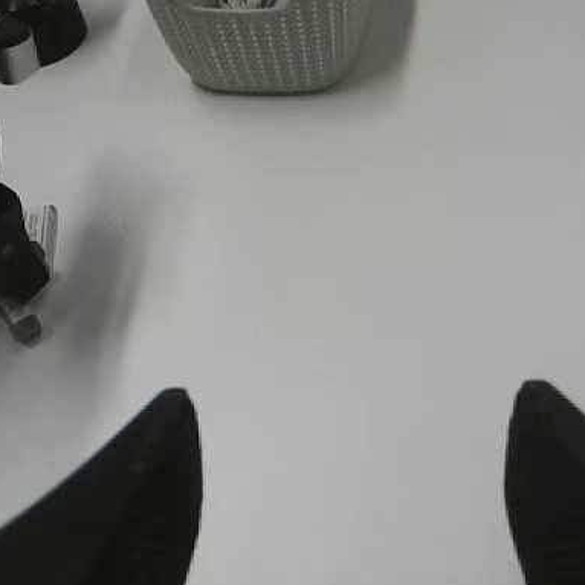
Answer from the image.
### how far to strafe and how far to raise or lower to aim at the basket at (297,46)
Roughly is fine.
3 centimeters to the left; 1 centimeter up

### What's the approach-axis offset to the basket at (297,46) from the fingertips? Roughly is fine.
41 centimeters

